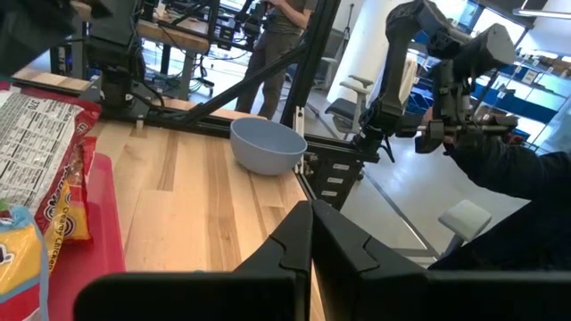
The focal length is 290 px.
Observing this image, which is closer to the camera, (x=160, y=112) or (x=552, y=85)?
(x=160, y=112)

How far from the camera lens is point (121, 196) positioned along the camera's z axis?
1.285ft

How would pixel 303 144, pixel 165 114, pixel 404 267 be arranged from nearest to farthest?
pixel 404 267 < pixel 303 144 < pixel 165 114

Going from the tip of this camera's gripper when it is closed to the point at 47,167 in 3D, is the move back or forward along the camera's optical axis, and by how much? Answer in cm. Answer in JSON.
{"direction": "forward", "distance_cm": 15.0}

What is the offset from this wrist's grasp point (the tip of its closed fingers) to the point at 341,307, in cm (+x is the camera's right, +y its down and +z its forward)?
(0.3, 1.5, -4.1)

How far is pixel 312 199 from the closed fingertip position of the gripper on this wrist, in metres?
0.429

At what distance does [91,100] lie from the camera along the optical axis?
553 mm

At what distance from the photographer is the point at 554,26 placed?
4418 millimetres

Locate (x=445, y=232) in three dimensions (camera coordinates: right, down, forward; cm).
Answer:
(130.4, 56.9, 236.5)

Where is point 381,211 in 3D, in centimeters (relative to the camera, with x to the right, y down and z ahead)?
(76.3, 39.3, 234.3)

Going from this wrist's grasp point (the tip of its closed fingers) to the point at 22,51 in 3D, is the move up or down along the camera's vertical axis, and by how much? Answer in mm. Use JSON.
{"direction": "up", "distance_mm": 127}

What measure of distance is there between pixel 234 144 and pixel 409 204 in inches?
96.35

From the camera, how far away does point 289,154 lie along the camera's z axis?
1.656 ft

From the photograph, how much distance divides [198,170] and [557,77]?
6055 millimetres

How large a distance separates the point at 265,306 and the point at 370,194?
8.610 feet

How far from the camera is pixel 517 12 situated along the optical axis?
4.661m

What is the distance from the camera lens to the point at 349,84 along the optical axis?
2611 mm

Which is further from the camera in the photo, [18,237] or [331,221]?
[18,237]

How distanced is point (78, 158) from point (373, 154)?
0.661 metres

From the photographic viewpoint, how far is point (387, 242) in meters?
1.993

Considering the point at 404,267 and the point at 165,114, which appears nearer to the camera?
the point at 404,267

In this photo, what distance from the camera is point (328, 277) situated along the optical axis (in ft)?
0.261

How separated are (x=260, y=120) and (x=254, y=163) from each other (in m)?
0.126

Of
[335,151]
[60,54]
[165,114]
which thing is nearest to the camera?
[165,114]

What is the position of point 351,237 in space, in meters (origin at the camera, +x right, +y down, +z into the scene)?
(0.016, 0.019, 0.074)

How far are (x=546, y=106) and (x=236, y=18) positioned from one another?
5171 mm

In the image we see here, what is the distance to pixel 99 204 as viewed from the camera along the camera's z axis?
1.035 feet
